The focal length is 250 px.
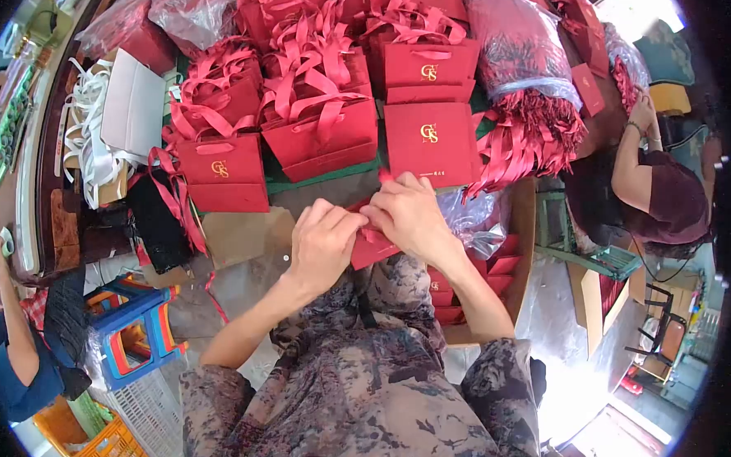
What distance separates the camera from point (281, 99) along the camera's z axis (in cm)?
26.5

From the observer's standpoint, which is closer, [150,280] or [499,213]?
[150,280]

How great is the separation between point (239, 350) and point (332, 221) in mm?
228

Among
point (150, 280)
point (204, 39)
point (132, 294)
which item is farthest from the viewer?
point (132, 294)

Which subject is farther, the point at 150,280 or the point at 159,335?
the point at 159,335

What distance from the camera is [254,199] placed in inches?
14.86

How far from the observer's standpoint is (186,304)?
0.88m

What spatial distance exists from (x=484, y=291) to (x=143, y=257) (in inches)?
24.97

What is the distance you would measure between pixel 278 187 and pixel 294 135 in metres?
0.13

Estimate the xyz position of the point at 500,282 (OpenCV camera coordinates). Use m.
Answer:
(0.498, 0.198, 0.826)

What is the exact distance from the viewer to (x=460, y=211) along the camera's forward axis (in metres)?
0.72

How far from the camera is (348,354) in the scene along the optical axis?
0.32 m

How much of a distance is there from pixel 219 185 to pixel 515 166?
1.750 feet

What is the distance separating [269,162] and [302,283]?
0.669 ft

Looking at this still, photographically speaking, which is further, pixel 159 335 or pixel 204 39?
pixel 159 335

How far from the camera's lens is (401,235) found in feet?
0.98

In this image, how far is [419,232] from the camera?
0.952 ft

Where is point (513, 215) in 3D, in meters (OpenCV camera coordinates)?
(0.583, -0.048, 0.872)

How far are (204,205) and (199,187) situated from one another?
38 mm

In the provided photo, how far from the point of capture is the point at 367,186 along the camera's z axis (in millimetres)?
443

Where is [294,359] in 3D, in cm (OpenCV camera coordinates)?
(-10.9, 20.9, 35.3)

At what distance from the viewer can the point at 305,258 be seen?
0.28 meters

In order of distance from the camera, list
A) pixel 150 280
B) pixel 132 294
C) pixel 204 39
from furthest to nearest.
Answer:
pixel 132 294
pixel 150 280
pixel 204 39
